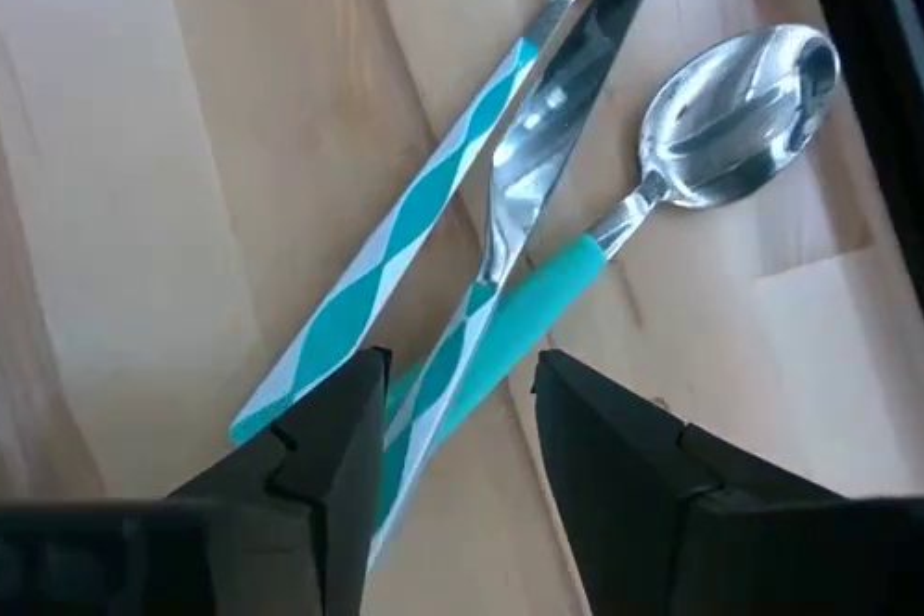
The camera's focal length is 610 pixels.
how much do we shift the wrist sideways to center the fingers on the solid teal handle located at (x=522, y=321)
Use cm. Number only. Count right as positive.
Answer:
+1.4
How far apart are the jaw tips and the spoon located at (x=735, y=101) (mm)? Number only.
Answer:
105
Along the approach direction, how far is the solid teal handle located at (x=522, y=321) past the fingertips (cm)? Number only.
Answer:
3.4
